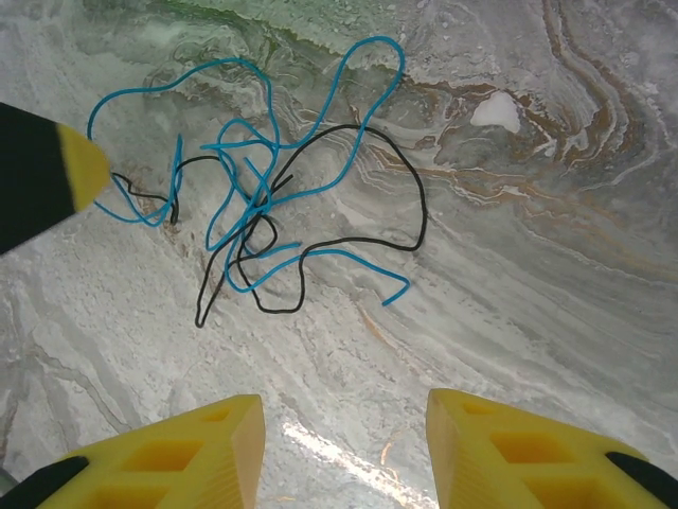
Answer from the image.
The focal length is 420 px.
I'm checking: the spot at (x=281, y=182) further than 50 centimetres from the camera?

no

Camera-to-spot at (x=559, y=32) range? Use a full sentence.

The range from the camera to the spot at (x=559, y=32) is 17.9 centimetres.

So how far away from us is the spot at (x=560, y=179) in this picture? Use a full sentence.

Relative to the camera, the spot at (x=560, y=179) sits at a depth of 17.1 centimetres.

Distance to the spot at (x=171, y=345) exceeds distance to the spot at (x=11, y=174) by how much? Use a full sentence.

Seen from the camera, the spot at (x=171, y=345) lies further off than the spot at (x=11, y=174) by about 8.8 centimetres.

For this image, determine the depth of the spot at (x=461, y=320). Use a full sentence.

The spot at (x=461, y=320) appears at a camera distance of 17.9 centimetres.

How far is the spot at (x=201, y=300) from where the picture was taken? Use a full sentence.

The estimated depth of the spot at (x=201, y=300) from the camera is 23.1 centimetres.

